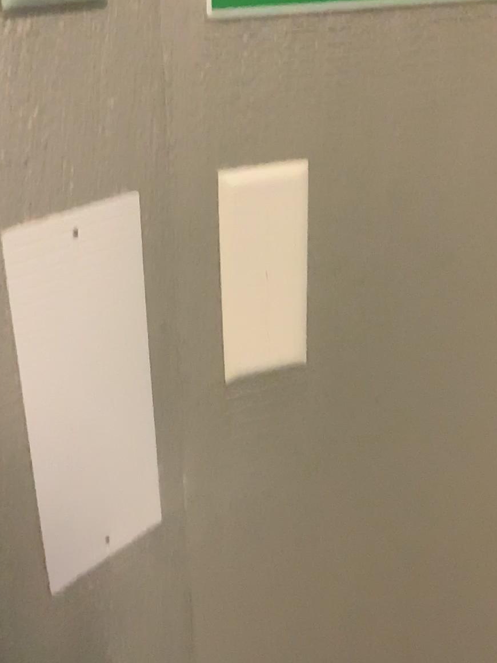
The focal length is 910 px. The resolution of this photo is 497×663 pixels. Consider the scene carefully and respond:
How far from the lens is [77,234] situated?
0.70 m

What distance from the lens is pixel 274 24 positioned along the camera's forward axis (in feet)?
2.46

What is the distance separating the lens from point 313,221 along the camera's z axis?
848 mm

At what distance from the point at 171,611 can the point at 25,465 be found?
31cm

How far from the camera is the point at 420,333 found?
0.96m

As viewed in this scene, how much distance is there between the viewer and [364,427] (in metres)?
0.97

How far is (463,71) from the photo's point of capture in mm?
855

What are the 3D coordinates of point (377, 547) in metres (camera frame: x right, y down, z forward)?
(0.15, 0.25, 1.07)

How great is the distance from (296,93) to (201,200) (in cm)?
12

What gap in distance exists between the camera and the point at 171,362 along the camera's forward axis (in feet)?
2.72

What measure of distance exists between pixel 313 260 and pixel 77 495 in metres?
0.30

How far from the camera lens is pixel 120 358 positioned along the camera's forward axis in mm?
782

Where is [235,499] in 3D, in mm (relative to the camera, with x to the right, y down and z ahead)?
(-13, 173, 941)

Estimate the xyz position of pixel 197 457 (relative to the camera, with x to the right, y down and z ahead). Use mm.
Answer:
(-50, 123, 900)

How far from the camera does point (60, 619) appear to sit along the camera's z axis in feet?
2.73

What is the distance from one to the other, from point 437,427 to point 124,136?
52 cm
